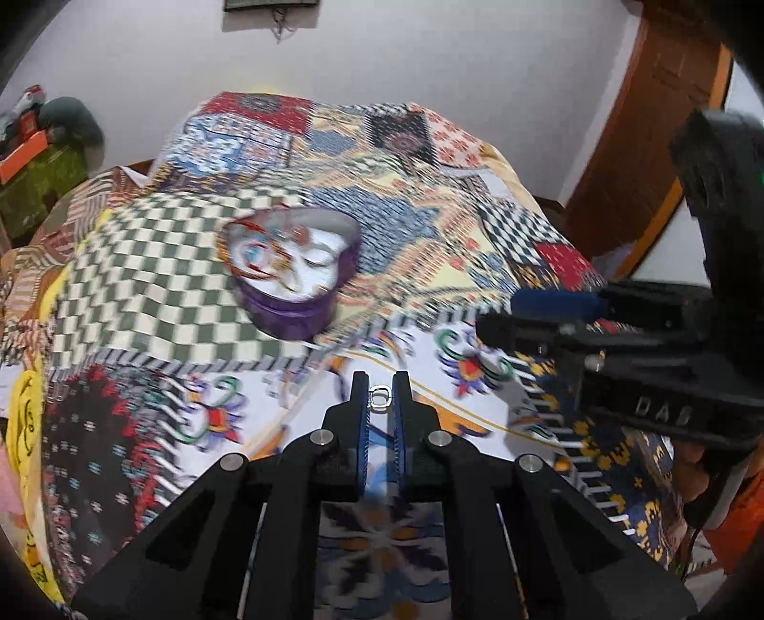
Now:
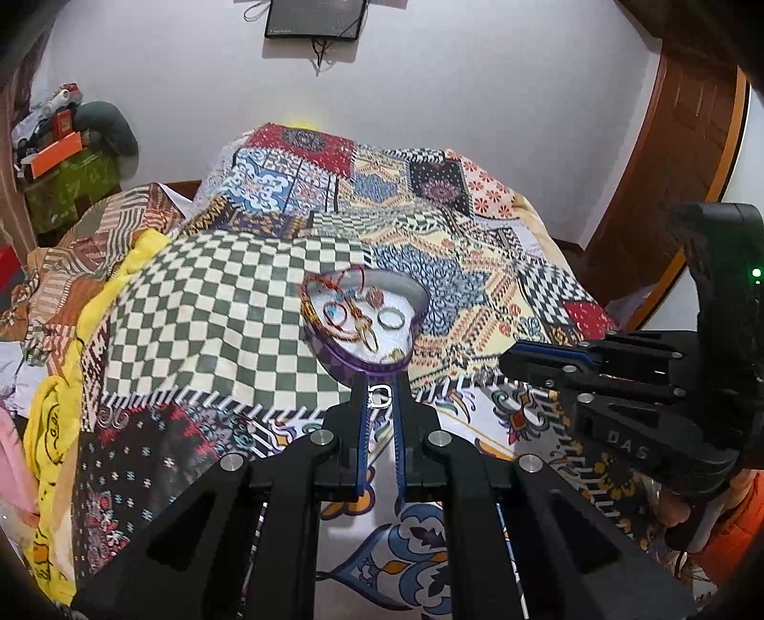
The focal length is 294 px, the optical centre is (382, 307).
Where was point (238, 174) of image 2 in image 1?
[187, 140]
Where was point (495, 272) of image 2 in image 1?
[449, 206]
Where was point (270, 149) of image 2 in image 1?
[221, 114]
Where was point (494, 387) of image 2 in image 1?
[440, 326]
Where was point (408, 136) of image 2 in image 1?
[373, 96]
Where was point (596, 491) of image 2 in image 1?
[579, 459]
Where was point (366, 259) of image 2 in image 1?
[302, 201]
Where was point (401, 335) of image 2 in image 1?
[328, 272]
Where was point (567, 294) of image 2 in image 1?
[539, 236]
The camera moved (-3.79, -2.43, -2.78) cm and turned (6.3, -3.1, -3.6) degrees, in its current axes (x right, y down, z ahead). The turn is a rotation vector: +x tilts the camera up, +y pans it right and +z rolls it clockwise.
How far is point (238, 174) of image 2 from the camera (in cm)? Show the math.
Match in image 1: (187, 140)
Lens distortion: too large to triangulate
Depth by eye: about 40.2 cm
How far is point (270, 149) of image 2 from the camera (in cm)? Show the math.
Match in image 1: (221, 114)
Lens distortion: too large to triangulate
Depth by eye: about 48.8 cm
